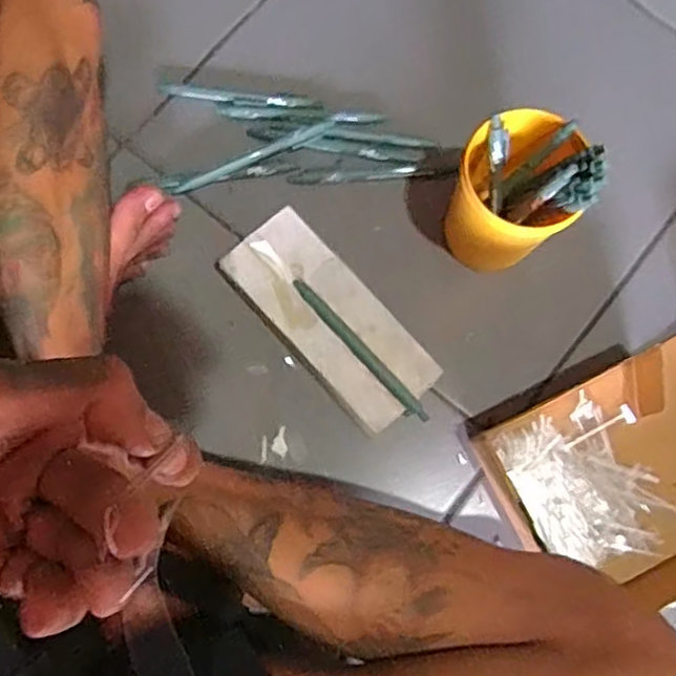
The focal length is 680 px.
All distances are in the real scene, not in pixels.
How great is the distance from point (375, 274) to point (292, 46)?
21.9cm

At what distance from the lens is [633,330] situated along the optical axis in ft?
1.858

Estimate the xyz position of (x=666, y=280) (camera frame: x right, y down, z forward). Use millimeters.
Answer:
(276, -48, 575)

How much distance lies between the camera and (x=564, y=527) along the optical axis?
0.526m

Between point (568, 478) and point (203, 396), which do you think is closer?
point (568, 478)

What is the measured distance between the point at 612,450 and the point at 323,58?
41.6 centimetres

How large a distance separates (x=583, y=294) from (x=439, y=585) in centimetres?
29.1

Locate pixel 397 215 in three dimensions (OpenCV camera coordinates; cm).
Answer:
(5.0, -10.4, 57.9)

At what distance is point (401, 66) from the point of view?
625mm

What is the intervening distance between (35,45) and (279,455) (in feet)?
1.071

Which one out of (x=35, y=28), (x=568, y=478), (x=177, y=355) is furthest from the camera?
(x=177, y=355)

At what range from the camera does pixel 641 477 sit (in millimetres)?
538

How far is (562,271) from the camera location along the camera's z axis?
1.892ft

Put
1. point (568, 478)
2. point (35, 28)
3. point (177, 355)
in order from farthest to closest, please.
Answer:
point (177, 355), point (568, 478), point (35, 28)

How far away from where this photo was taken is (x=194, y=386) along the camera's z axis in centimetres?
60.0

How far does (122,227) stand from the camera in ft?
1.605

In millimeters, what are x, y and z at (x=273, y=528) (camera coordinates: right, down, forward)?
(-40, 118, 425)

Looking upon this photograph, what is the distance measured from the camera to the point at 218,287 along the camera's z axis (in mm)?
595

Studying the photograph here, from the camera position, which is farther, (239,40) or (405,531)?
(239,40)

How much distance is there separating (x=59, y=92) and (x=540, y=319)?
1.290 ft

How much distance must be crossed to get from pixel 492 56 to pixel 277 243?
28.2 cm

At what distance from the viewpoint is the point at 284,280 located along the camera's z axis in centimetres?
52.5

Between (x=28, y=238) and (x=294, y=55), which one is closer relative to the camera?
(x=28, y=238)
